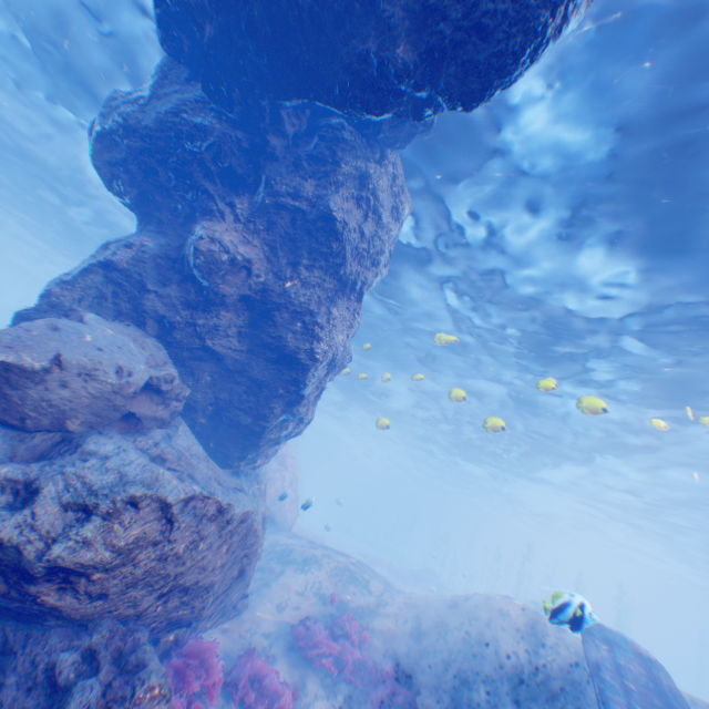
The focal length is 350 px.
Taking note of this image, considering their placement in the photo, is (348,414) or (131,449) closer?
(131,449)

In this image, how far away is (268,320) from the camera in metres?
8.84

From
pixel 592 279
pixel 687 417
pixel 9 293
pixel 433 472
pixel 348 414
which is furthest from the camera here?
pixel 9 293

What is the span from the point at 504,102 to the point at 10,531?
1104 cm

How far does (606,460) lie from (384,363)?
50.6 feet

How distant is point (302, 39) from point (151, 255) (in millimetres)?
5251

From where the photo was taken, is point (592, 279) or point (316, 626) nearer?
point (316, 626)

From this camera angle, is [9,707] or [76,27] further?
[76,27]

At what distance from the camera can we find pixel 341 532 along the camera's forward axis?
49.8 meters

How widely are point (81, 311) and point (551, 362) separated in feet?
54.1

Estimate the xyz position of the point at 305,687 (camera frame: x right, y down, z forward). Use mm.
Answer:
(-1180, 7967, 8484)

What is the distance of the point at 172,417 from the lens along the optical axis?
27.0ft

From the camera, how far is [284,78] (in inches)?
244

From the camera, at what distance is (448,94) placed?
4.88 meters

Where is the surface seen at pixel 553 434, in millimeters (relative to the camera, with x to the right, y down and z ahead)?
(12639, 5105, 22531)

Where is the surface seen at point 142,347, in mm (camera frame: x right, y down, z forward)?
(-4488, -152, 7500)

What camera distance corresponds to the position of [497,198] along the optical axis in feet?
31.9

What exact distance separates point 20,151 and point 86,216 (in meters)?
4.26

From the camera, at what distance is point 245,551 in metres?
7.78

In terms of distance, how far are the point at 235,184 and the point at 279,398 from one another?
5.28 metres

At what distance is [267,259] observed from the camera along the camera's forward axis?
8602 mm

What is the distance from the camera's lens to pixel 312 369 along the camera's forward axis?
9.07 metres

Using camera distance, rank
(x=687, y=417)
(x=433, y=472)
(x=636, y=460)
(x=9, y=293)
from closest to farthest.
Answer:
1. (x=687, y=417)
2. (x=636, y=460)
3. (x=433, y=472)
4. (x=9, y=293)
